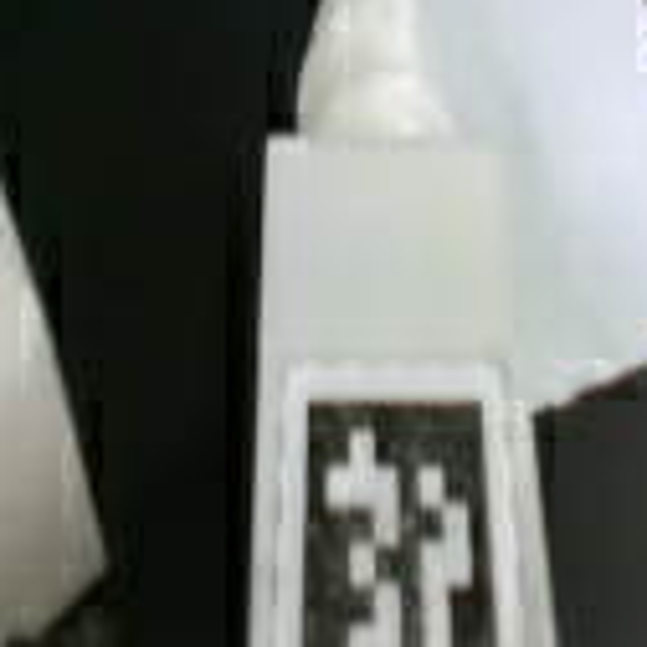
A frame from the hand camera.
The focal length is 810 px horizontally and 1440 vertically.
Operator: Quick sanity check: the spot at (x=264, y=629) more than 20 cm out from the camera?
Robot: no
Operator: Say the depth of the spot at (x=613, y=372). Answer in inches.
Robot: 4.9 in or so.
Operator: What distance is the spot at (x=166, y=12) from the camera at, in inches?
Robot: The camera is 6.1 in from the spot at (x=166, y=12).
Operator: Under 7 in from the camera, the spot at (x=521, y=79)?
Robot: yes
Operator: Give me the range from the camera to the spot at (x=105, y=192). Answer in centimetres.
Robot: Estimated at 14.1 cm.
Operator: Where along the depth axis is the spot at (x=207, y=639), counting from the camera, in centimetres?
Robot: Close to 11.4 cm.
